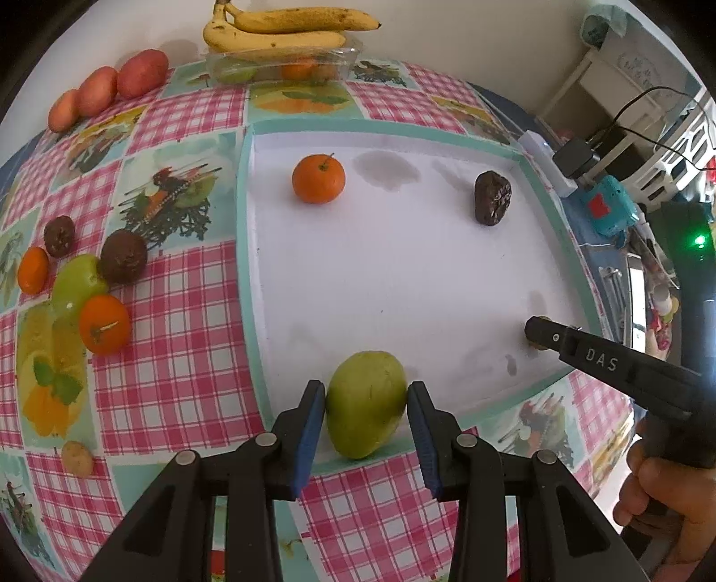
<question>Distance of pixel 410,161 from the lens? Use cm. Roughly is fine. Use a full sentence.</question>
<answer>Relative to the camera, pixel 410,161 sits at a depth of 22 cm.</answer>
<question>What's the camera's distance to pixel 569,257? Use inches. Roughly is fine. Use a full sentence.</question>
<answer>Pixel 569,257 lies at roughly 9 in from the camera.</answer>
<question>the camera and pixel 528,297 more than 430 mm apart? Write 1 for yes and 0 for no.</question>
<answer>0</answer>
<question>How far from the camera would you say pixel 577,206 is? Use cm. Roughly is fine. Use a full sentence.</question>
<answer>Relative to the camera, pixel 577,206 sits at a depth of 32 cm.</answer>
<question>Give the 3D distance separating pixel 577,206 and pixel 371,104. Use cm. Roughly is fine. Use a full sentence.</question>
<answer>The direct distance between pixel 577,206 and pixel 371,104 works out to 35 cm.</answer>
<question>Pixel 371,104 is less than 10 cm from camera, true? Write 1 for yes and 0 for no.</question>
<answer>0</answer>
